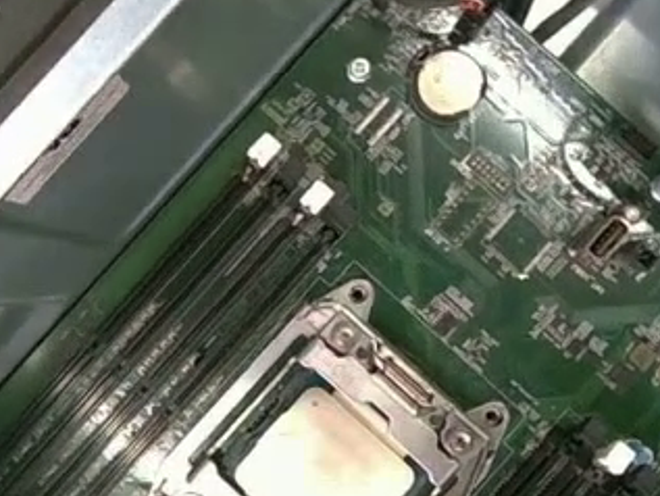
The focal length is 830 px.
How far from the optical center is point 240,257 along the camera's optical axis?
0.829 feet

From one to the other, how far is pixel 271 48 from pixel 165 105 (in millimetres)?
53

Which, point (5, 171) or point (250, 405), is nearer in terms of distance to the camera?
point (5, 171)

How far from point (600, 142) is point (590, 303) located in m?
0.050

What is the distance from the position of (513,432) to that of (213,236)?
0.110 m

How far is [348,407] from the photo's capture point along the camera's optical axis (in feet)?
0.813

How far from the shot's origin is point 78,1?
0.349ft

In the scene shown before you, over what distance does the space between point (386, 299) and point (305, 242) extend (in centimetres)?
3.0

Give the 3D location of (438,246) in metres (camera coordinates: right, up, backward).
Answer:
(0.033, 0.000, -0.259)

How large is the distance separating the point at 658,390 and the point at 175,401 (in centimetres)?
14.8

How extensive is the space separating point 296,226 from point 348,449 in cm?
6.8

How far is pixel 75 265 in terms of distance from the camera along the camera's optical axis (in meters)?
0.218

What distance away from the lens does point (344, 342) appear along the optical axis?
24.9 cm

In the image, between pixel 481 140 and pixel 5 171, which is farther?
pixel 481 140

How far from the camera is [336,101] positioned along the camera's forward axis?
258 millimetres

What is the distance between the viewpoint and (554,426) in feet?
0.848

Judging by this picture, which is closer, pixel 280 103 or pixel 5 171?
pixel 5 171

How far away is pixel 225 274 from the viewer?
252 mm

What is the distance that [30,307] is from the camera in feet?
0.696

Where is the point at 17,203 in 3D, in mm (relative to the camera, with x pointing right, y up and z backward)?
(-55, 8, -142)

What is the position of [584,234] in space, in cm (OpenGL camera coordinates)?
(7.8, 0.4, -26.1)
